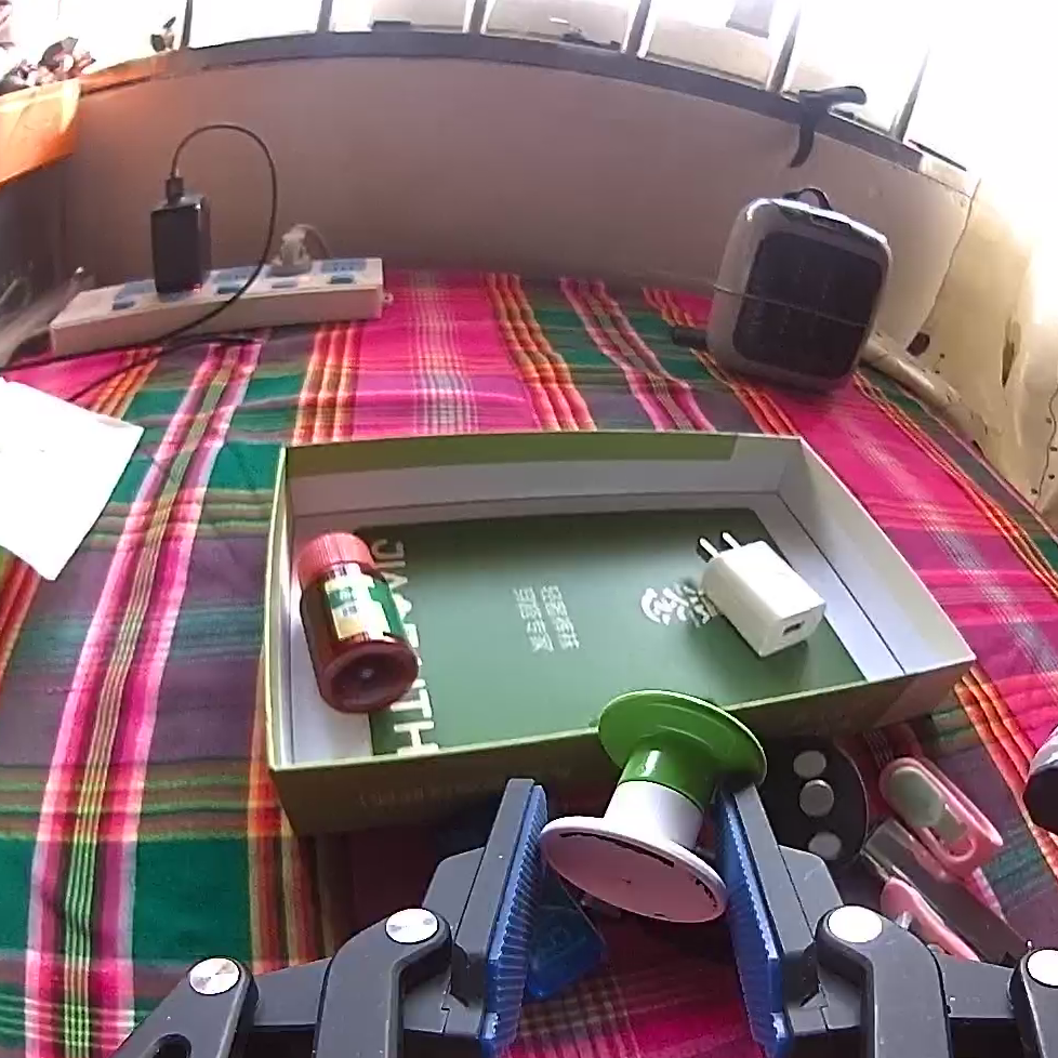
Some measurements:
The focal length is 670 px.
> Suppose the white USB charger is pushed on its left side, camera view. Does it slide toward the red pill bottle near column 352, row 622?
No
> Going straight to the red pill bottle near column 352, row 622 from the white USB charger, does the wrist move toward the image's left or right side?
Left
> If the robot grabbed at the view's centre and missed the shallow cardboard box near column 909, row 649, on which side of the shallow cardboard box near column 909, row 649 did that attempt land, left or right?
Left
